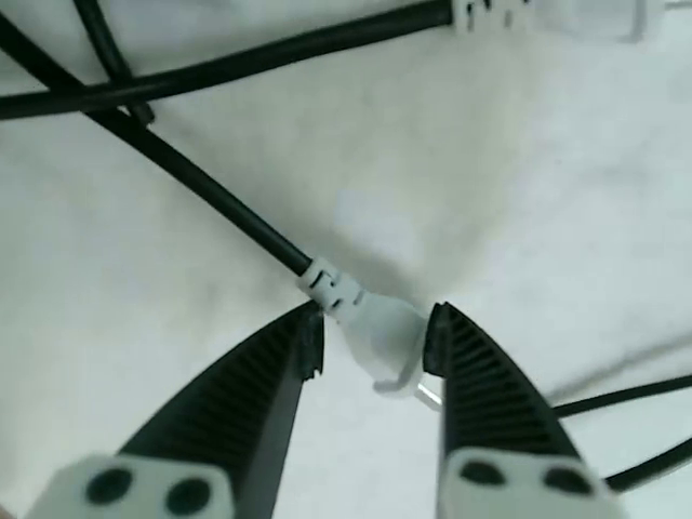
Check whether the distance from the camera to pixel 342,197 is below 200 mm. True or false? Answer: True.
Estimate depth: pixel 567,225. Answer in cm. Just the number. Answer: 12
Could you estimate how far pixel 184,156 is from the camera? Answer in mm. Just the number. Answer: 109
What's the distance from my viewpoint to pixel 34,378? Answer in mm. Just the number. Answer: 136
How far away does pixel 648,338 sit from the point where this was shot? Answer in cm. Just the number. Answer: 14
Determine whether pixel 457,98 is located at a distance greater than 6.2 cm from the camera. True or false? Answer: True.
